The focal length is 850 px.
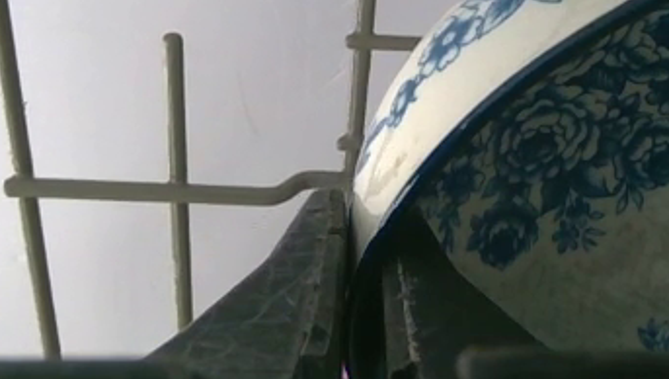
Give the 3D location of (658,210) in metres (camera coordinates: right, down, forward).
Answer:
(0.072, 0.004, 0.184)

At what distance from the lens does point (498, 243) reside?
0.595 feet

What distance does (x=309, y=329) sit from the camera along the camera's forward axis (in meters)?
0.088

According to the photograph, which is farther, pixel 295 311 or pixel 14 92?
pixel 14 92

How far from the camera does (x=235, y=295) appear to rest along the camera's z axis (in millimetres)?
99

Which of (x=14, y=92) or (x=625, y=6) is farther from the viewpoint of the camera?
(x=14, y=92)

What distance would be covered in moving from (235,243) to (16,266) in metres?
0.188

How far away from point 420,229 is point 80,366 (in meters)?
0.089

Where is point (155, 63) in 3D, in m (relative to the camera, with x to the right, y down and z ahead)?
(-0.134, -0.096, 0.638)

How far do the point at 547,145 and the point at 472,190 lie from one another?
0.019m

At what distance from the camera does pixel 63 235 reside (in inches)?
28.42

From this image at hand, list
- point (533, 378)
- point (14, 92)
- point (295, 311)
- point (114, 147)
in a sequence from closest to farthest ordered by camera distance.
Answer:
1. point (533, 378)
2. point (295, 311)
3. point (14, 92)
4. point (114, 147)

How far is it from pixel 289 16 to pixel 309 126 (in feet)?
0.303

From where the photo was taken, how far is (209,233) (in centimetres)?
72.2

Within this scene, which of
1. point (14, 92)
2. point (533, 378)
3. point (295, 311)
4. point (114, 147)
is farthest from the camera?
point (114, 147)

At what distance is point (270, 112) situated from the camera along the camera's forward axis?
0.661 metres

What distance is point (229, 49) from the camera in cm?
63.2

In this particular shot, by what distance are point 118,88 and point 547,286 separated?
518mm

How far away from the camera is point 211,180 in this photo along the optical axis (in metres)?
0.694

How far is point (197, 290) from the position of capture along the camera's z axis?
0.756m

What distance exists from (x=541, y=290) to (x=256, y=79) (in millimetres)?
483

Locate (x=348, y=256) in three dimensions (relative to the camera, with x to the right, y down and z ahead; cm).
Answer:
(0.2, 0.9, 11.6)

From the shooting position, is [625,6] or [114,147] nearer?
[625,6]
